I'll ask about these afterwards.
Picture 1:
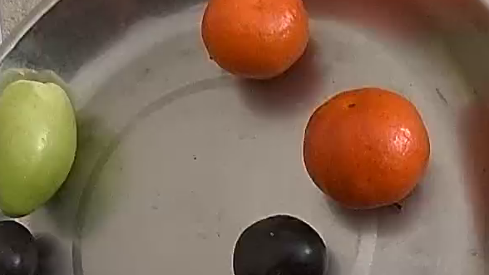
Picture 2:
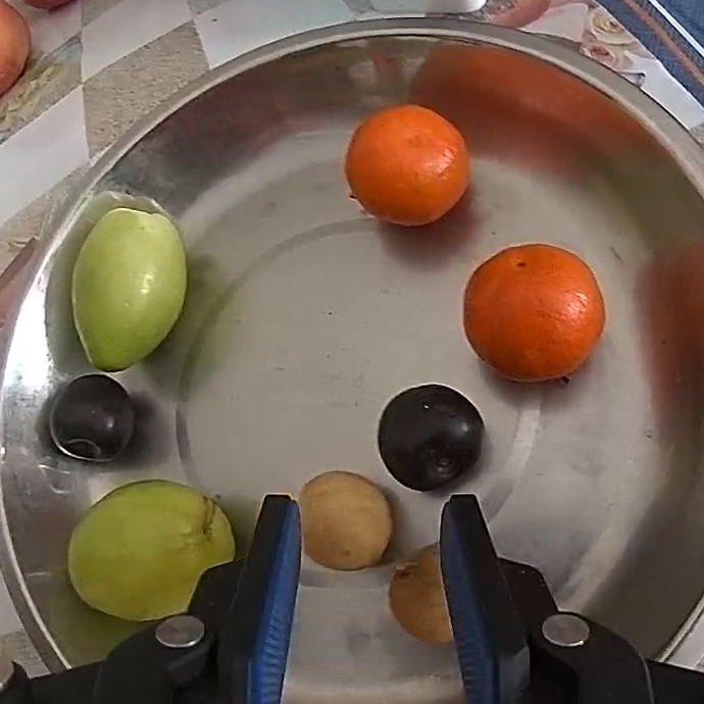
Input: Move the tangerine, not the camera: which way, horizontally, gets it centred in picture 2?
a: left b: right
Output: a
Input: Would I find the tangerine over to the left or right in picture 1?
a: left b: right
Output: b
